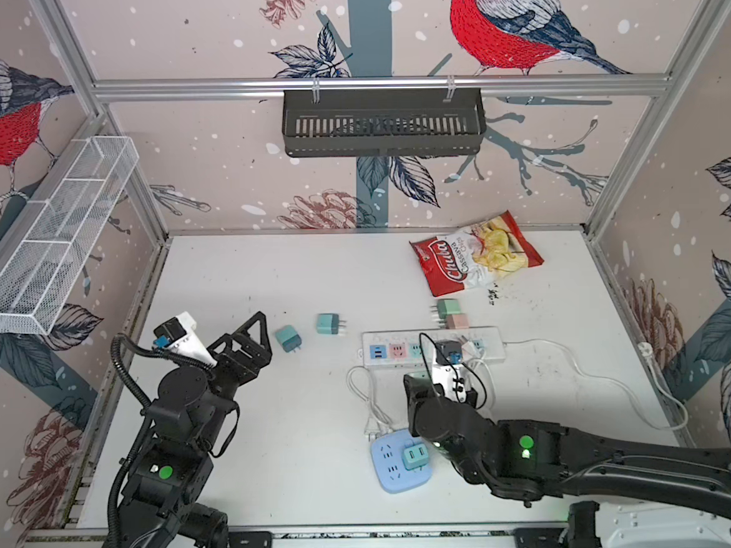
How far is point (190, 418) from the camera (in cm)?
54.5
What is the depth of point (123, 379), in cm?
50.8
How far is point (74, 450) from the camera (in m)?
0.910
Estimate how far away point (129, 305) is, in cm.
115.2
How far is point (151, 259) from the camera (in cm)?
125.2
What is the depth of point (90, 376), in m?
0.974
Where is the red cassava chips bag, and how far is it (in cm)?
(479, 253), 110.5 cm
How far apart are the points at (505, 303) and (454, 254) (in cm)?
17.1
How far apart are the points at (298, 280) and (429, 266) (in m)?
0.327
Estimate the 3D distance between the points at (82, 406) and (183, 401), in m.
0.563
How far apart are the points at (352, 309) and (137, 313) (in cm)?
54.2
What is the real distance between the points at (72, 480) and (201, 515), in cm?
38.3
